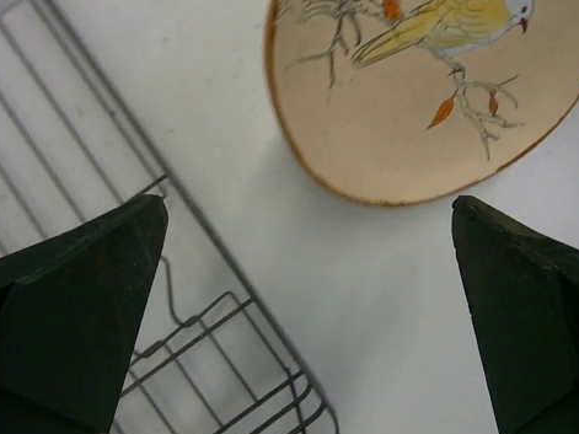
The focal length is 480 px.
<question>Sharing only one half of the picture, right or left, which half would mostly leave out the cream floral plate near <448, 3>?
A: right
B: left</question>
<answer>B: left</answer>
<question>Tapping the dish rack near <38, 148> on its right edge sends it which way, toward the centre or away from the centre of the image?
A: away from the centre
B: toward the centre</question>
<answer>A: away from the centre</answer>
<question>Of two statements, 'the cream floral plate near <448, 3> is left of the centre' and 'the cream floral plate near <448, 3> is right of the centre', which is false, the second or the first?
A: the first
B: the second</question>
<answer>A: the first</answer>
